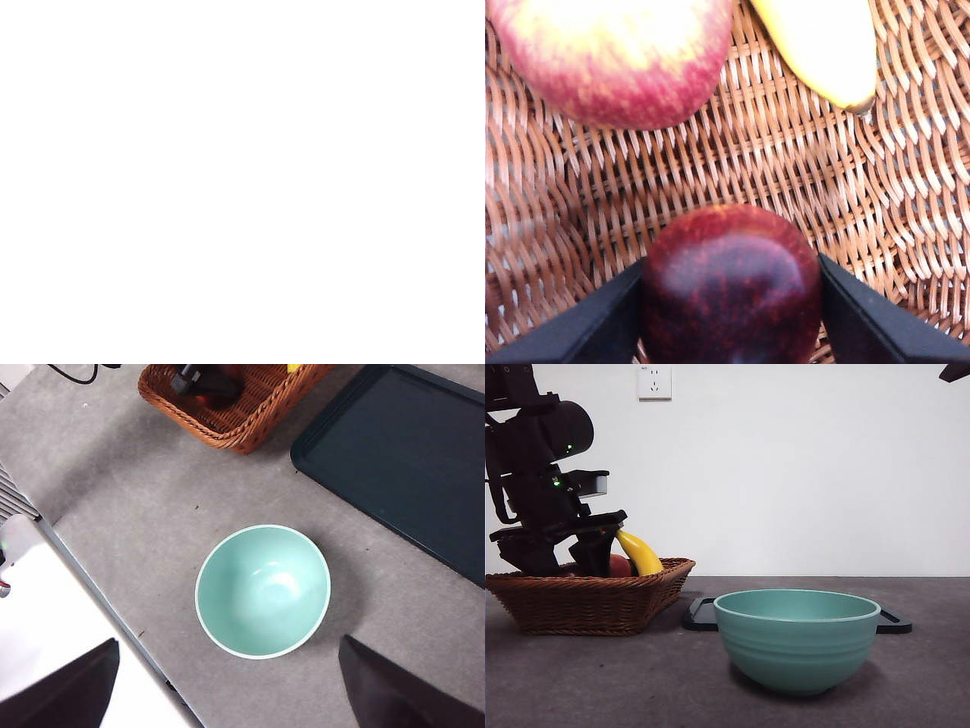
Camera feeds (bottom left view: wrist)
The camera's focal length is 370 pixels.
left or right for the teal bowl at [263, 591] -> right
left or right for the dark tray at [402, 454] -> right
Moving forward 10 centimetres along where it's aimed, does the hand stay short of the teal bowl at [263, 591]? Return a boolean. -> True
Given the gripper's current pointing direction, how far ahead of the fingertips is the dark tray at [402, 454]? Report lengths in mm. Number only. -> 280
